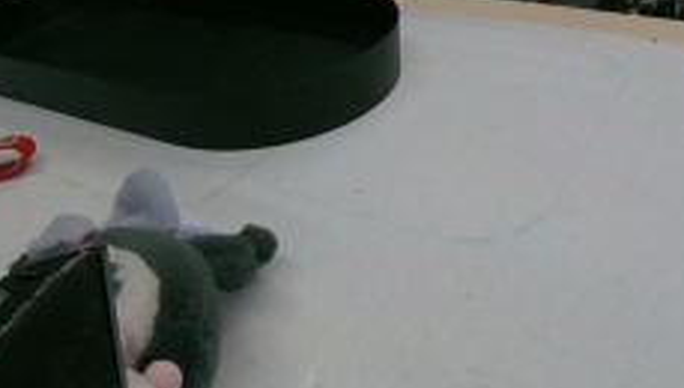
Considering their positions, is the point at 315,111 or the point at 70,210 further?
the point at 315,111

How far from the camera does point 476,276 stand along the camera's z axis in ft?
0.74

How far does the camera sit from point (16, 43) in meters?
0.46

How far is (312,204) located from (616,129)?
141mm

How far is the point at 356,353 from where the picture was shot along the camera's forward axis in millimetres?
202

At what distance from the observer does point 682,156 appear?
0.879ft

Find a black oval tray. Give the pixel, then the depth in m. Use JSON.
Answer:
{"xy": [189, 52], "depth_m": 0.417}

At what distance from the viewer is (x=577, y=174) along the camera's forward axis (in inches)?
10.48

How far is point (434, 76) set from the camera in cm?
35.3

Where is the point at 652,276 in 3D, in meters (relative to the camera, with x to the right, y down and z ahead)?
(0.105, 0.028, 0.214)

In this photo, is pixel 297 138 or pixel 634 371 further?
pixel 297 138

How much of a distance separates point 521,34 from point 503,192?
0.16 meters

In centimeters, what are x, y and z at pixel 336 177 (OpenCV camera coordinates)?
(-0.2, -0.7, 28.5)

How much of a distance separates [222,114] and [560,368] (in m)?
0.19

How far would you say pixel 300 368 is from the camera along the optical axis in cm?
20.0

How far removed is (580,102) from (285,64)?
0.550ft

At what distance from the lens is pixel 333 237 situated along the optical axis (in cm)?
25.1

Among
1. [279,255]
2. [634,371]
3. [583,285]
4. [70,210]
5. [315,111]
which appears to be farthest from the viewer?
[315,111]
